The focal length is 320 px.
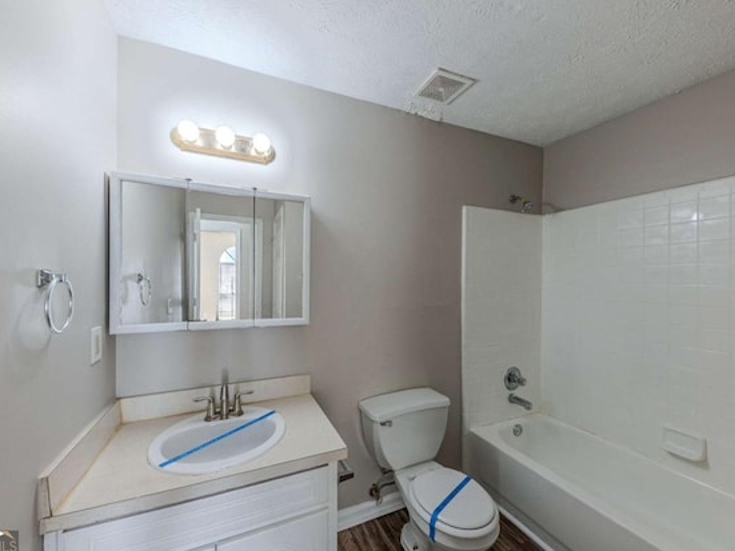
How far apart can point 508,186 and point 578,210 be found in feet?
1.56

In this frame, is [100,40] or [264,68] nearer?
[100,40]

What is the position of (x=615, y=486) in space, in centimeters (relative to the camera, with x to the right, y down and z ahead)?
(143, 122, 187)

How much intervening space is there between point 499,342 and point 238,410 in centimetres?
169

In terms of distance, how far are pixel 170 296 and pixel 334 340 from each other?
2.67ft

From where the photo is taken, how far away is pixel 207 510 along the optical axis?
970mm

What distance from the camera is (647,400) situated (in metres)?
1.79

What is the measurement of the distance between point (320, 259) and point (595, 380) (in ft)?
6.18

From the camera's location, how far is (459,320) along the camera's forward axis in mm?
2075

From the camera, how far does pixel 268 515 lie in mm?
1056

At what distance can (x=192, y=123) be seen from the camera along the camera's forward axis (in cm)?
138

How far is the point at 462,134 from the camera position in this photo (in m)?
2.10

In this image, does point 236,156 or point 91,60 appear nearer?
point 91,60

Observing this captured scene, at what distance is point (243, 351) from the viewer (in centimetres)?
152

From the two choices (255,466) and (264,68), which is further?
(264,68)

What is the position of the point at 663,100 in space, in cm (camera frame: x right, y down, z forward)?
(163, -97, 178)

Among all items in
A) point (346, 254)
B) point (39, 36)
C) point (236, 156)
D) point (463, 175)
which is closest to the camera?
point (39, 36)

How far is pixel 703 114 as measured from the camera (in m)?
1.64

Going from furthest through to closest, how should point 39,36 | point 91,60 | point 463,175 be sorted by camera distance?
1. point 463,175
2. point 91,60
3. point 39,36

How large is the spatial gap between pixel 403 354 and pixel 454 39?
1586 mm

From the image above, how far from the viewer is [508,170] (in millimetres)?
2280

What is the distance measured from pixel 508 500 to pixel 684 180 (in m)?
2.01

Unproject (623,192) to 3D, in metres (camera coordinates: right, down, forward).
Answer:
(1.56, -0.50, 1.96)
